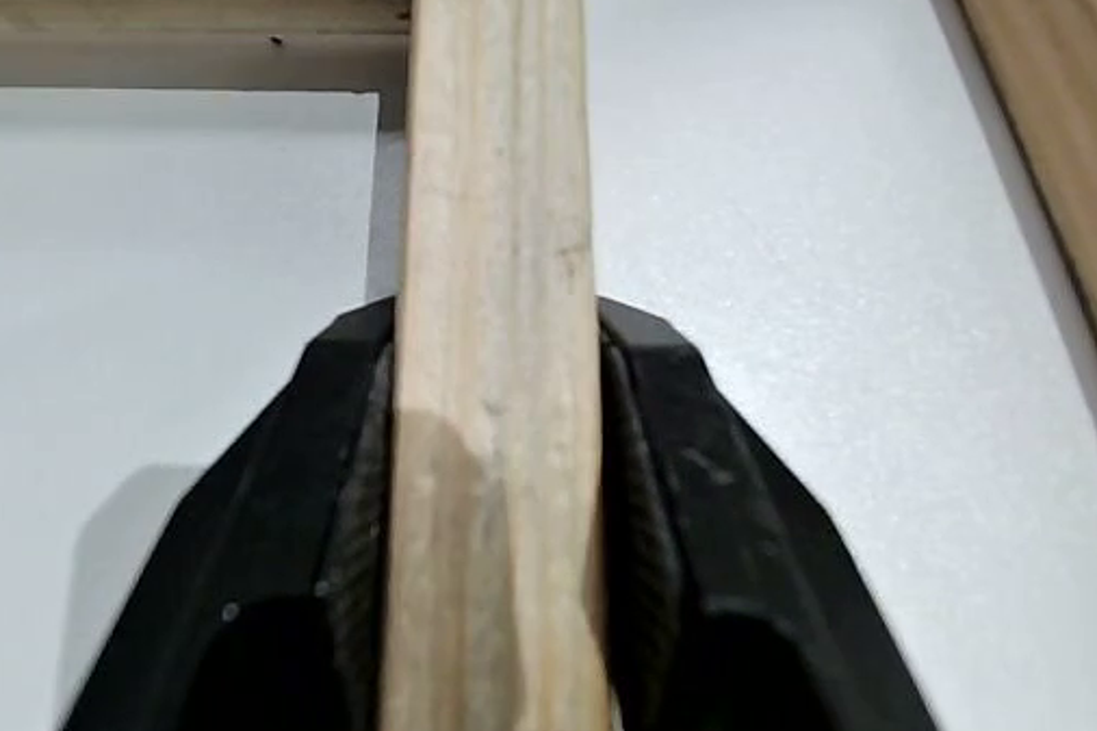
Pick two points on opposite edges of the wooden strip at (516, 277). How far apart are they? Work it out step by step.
Real span ≈ 2.2 cm
Edge pixels: (406, 277), (592, 277)
Span in pixels = 592 − 406 = 186 px
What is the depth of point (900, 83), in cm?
12.8
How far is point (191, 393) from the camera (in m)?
0.106
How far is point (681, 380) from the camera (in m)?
0.069
